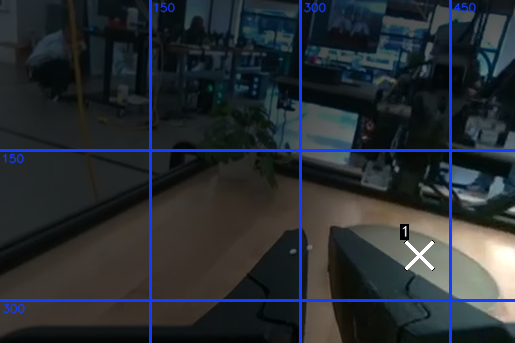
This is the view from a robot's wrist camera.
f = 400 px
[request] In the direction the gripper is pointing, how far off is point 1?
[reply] Roughly 0.347 metres.
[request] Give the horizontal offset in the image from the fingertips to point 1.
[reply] Right: 0.174 metres.
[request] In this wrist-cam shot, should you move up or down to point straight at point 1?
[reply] Down.
